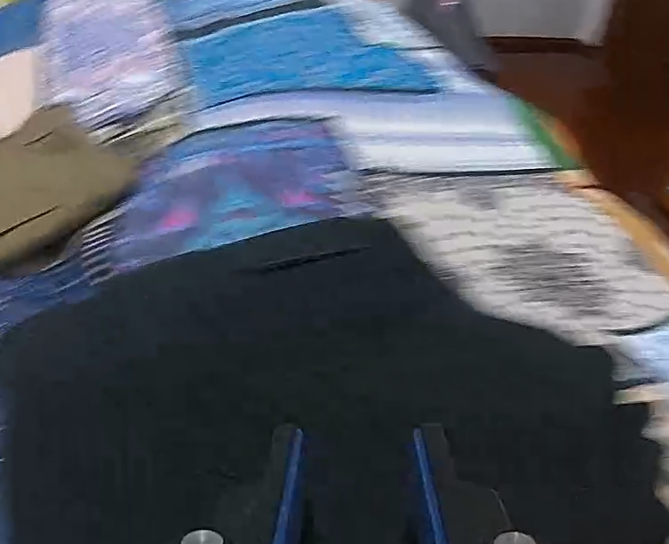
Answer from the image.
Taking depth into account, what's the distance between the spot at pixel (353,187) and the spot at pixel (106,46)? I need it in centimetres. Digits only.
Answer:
41.6
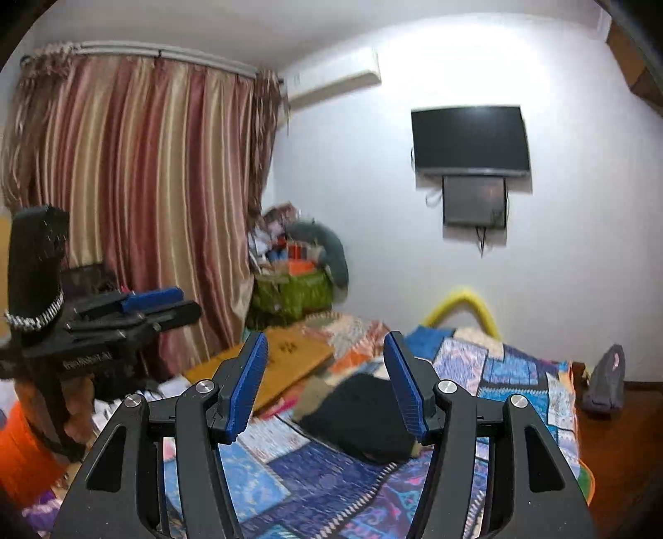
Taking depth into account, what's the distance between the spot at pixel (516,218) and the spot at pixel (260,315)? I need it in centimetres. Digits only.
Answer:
194.4
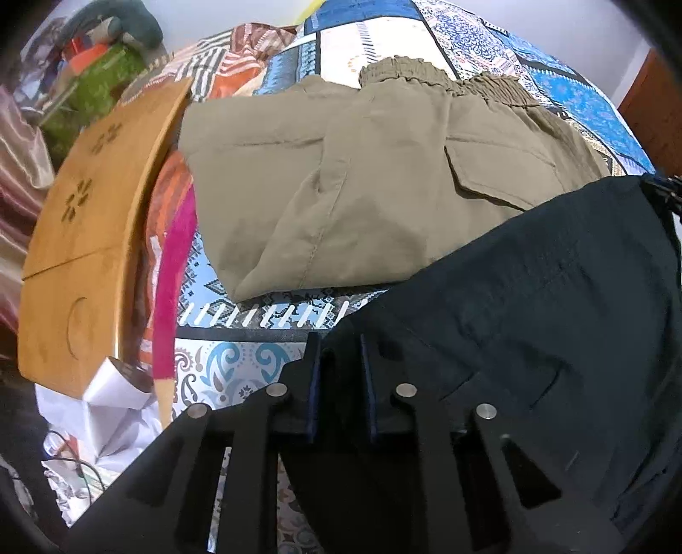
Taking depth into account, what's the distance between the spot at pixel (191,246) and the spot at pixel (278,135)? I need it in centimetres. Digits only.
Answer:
8.7
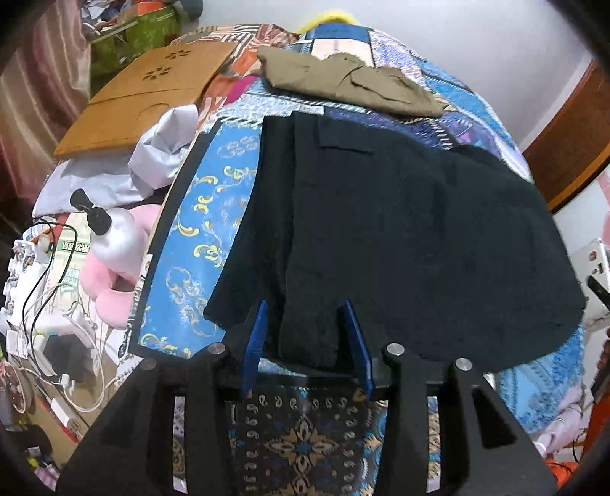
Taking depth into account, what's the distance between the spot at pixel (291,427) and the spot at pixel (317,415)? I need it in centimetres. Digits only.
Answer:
1.7
